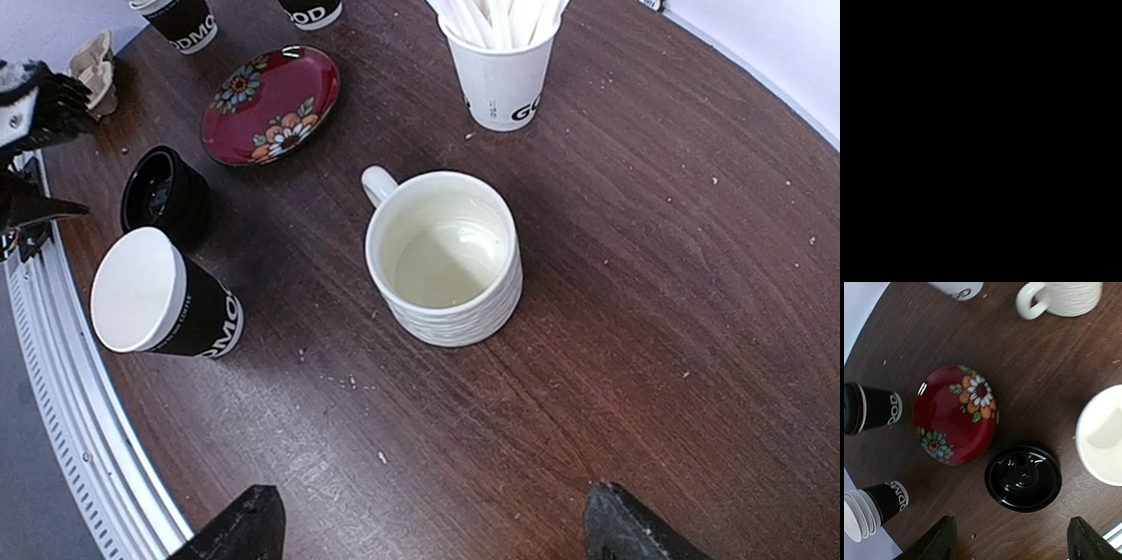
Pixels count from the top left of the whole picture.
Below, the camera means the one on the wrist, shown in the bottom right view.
> Please identify which of the red plate at <955, 414> and the lidded cup at <863, 407> is closest to the gripper fingertips.
red plate
